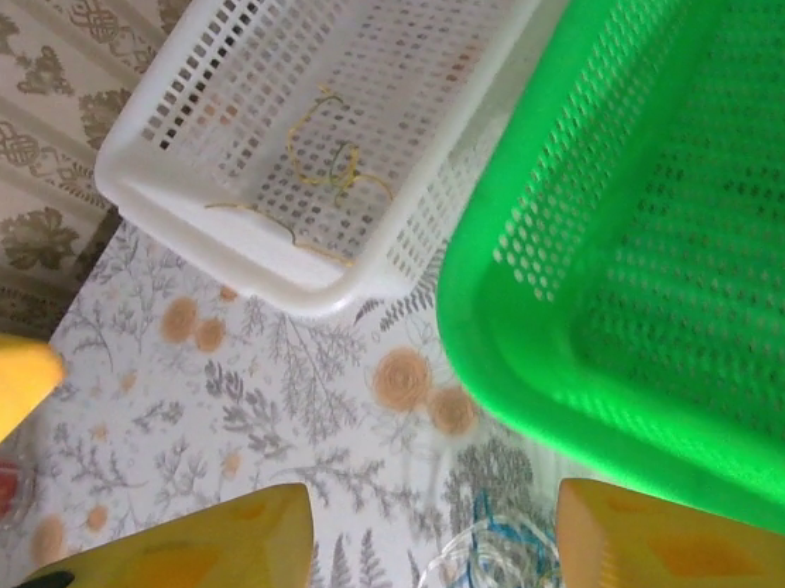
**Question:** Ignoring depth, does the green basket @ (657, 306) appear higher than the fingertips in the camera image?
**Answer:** yes

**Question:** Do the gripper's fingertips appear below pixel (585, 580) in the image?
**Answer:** no

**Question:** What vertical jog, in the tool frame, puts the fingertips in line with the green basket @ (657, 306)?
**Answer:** down by 59 mm

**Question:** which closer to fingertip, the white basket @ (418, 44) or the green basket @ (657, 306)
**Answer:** the green basket

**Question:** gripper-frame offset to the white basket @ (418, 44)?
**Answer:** left by 5 mm, up by 70 mm, forward by 409 mm

